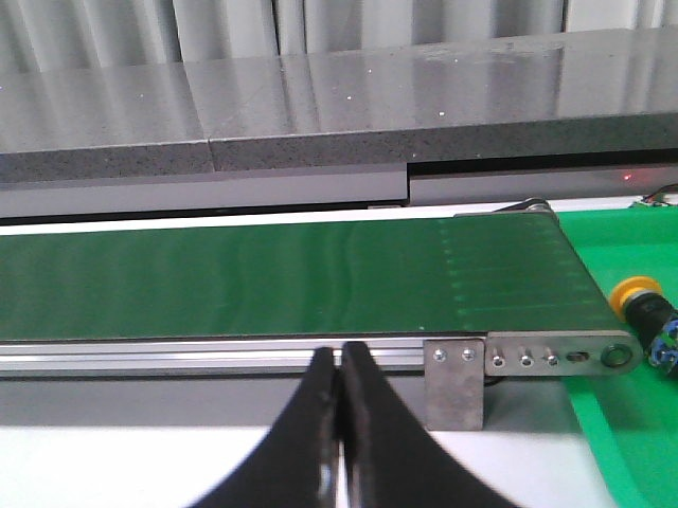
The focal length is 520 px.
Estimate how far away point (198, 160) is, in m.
0.59
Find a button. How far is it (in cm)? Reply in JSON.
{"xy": [643, 302], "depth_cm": 35.2}
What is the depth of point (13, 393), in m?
0.39
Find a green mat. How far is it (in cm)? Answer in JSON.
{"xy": [625, 402], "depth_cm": 31.4}
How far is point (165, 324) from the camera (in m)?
0.32
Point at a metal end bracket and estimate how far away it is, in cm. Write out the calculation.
Position in the image: (456, 382)
Opposite edges: (424, 385), (483, 385)
Span in the image = 483 - 424 = 59 px
Actual span ~ 3.3 cm
Depth = focal length * actual span / span in the image = 520 * 3.3 / 59 = 29.1 cm
